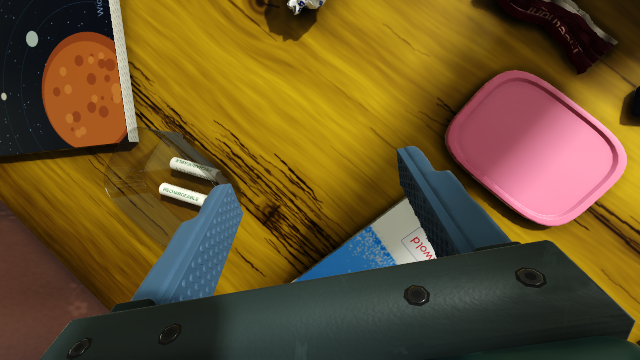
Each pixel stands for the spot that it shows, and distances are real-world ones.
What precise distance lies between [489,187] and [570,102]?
0.07 meters

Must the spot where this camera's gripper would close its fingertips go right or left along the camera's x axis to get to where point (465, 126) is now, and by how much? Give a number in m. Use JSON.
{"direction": "right", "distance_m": 0.104}

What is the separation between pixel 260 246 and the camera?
0.846ft

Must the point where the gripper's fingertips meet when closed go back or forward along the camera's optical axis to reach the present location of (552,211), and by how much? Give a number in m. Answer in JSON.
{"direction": "forward", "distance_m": 0.050}

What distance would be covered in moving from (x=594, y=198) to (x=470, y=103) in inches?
3.97

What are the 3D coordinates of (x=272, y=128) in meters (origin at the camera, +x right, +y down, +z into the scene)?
(-0.039, -0.042, 0.245)

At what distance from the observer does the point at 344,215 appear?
24.0cm

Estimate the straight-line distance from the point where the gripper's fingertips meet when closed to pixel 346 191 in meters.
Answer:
0.09

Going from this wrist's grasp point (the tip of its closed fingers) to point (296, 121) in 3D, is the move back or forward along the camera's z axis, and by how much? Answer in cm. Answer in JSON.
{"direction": "forward", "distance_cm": 8.7}

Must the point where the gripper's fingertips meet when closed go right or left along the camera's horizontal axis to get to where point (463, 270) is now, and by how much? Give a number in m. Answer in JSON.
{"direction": "right", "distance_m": 0.031}

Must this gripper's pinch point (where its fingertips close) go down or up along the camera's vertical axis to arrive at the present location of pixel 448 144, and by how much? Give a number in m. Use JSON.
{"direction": "up", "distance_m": 0.027}

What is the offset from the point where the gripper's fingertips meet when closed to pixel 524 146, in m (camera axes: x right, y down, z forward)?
(0.141, -0.024, 0.049)

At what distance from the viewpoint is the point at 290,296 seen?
63 millimetres

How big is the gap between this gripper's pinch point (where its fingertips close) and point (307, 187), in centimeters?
9.1

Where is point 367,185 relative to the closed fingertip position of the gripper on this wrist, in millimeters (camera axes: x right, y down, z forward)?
(40, 3, 81)

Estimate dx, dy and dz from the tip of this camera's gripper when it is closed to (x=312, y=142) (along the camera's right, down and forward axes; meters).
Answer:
(-0.004, -0.032, 0.086)

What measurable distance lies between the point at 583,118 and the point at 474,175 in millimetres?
74

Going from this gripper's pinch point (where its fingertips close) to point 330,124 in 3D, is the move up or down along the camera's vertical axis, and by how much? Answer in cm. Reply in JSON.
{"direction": "up", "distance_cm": 4.5}

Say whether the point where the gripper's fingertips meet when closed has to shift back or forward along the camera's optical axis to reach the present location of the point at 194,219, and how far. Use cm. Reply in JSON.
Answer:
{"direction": "back", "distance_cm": 2.7}

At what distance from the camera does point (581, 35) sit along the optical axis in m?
0.19
